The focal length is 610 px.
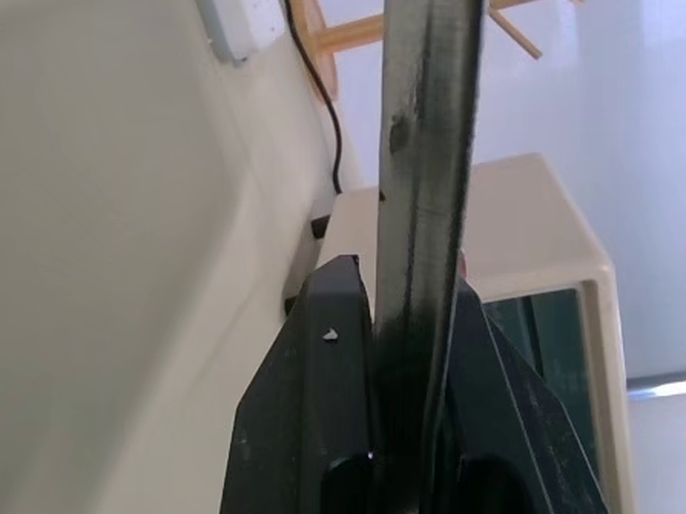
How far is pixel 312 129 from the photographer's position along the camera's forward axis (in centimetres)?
57.2

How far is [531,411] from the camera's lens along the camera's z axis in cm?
6.8

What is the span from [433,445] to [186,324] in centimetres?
20.0

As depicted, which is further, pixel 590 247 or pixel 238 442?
pixel 590 247

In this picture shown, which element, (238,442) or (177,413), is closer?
(238,442)

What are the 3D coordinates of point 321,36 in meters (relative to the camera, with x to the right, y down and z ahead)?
(-0.022, -0.229, 0.613)

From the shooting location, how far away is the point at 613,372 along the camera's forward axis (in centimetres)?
34.8

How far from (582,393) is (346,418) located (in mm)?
342

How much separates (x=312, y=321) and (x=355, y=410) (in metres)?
0.016

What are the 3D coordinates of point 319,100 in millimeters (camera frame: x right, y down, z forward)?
(-24, -164, 625)

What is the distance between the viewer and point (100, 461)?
18.2 centimetres

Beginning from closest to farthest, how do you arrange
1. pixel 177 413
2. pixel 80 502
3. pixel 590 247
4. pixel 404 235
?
pixel 404 235
pixel 80 502
pixel 177 413
pixel 590 247

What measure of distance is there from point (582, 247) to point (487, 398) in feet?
1.016

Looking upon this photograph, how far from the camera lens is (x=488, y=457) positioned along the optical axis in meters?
0.061

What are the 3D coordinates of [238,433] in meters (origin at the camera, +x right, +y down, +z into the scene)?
(-0.011, 0.019, 0.066)

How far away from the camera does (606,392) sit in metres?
0.355

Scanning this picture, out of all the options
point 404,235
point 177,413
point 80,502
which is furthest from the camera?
point 177,413

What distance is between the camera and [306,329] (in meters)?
0.077

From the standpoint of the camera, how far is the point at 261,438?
0.065 meters

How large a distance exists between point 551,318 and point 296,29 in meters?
0.365

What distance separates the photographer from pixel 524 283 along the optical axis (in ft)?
1.140

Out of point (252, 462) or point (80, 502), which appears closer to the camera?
point (252, 462)

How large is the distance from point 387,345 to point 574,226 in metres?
0.342
